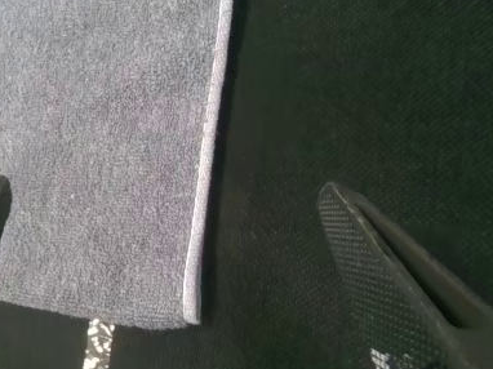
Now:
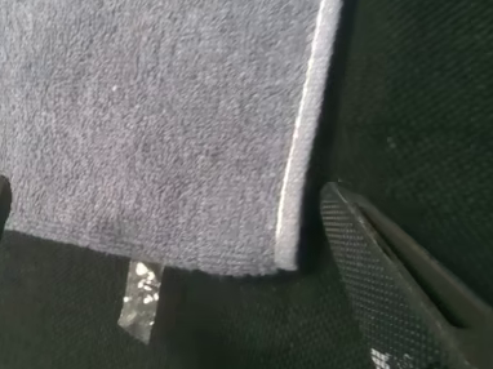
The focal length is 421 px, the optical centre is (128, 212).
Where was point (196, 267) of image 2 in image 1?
[133, 324]
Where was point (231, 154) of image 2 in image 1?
[153, 243]
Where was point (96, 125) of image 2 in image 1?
[60, 222]
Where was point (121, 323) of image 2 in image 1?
[85, 368]
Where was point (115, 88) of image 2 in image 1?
[73, 196]
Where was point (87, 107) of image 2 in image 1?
[53, 209]
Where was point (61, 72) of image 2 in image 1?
[33, 183]
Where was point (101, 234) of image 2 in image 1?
[66, 302]
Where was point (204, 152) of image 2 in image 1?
[135, 242]
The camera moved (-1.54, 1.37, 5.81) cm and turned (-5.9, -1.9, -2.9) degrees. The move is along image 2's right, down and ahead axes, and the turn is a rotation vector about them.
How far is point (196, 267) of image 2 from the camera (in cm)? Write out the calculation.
Match in image 1: (133, 324)
Lens distortion: small
Without the rotation = (133, 324) rotated by (5.9, 1.9, 2.9) degrees = (142, 279)
Disparity in x = 142 - 196 = -54 px
Pixels from centre = 142 - 128 = 14 px
Depth = (focal length × move right - pixels from centre × move ahead) / disparity = (421 × (-1.54) - 14 × 5.81) / (-54) = (-648.34 - 81.34) / (-54) = -729.68 / (-54) = 13.5 cm
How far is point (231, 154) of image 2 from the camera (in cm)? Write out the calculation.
Match in image 1: (153, 243)
Lens distortion: small
Without the rotation = (153, 243) rotated by (5.9, 1.9, 2.9) degrees = (166, 201)
Disparity in x = 166 - 231 = -65 px
Pixels from centre = 166 - 128 = 38 px
Depth = (focal length × move right - pixels from centre × move ahead) / disparity = (421 × (-1.54) - 38 × 5.81) / (-65) = (-648.34 - 220.78) / (-65) = -869.12 / (-65) = 13.4 cm
